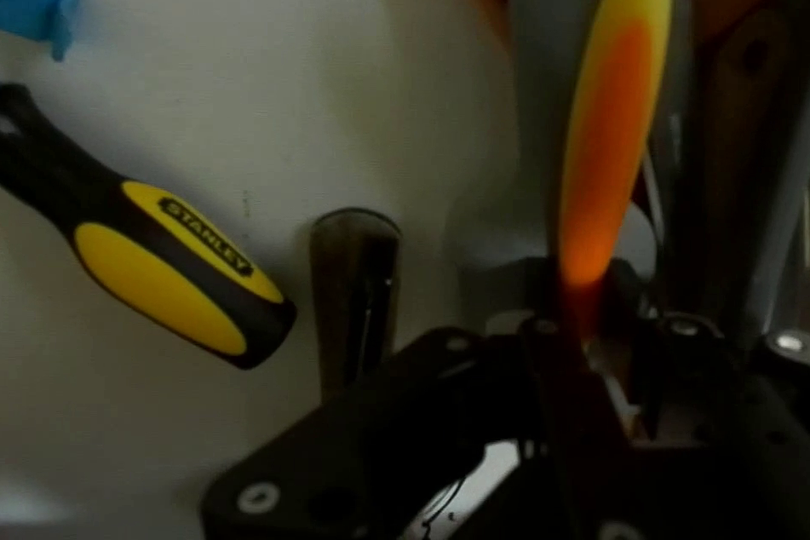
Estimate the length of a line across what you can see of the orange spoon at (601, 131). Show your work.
Physical size: about 1.5 cm
Edges: (568, 124), (647, 141)
Apparent size = sqrt((647 - 568)^2 + (141 - 124)^2) = 81 px
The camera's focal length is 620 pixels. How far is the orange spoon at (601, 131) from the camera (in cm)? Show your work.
Distance = focal length * physical size / apparent size = 620 * 1.5 / 81 = 11.5 cm
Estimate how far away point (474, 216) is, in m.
0.172
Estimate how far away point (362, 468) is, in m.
0.090
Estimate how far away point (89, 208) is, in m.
0.149
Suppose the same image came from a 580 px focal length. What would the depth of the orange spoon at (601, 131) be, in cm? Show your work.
Distance = focal length * physical size / apparent size = 580 * 1.5 / 81 = 10.7 cm
